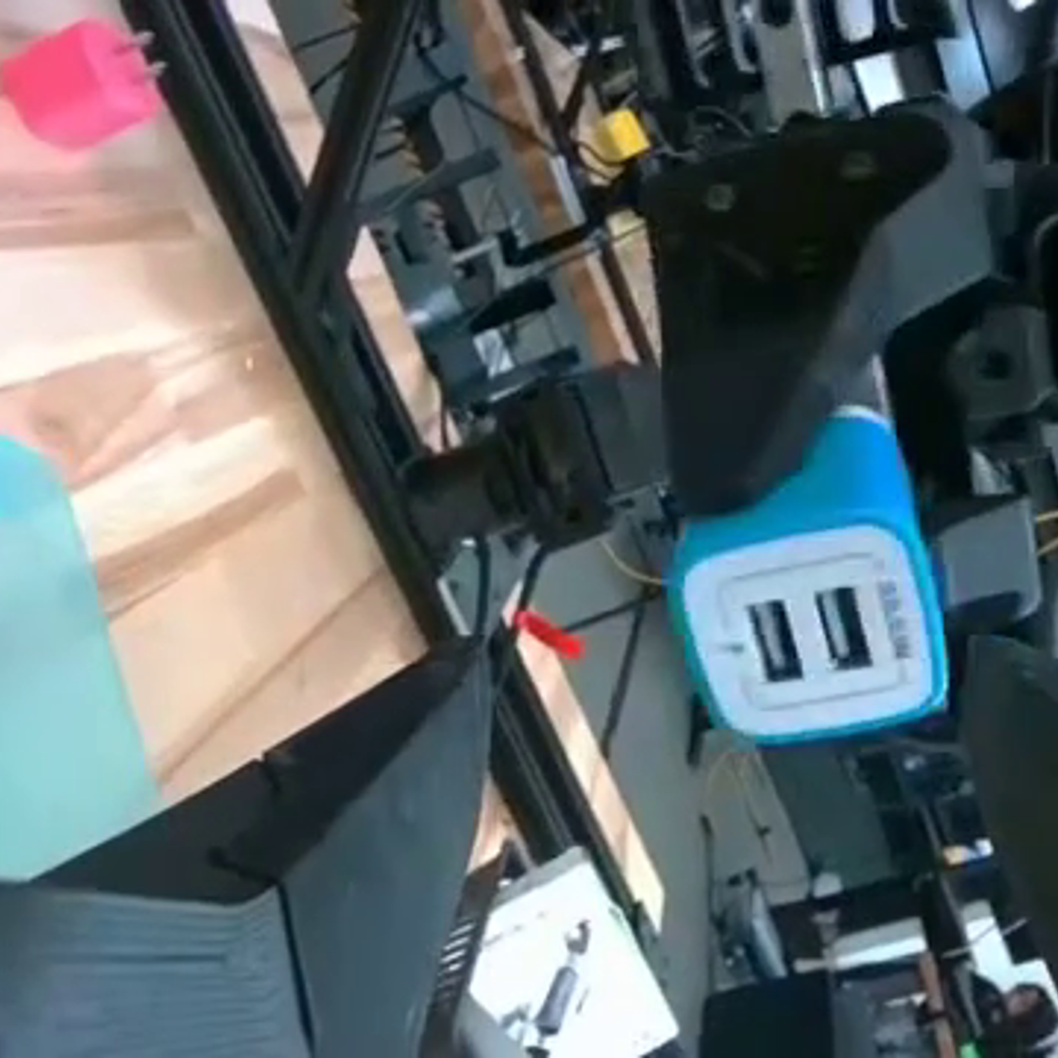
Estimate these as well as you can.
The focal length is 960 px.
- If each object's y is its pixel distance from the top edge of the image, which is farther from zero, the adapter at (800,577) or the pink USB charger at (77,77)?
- the adapter
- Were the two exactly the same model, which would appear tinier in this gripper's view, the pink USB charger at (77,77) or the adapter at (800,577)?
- the pink USB charger
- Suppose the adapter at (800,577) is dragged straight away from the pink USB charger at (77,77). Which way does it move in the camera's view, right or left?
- right
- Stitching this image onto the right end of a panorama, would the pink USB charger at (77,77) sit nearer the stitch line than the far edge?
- yes
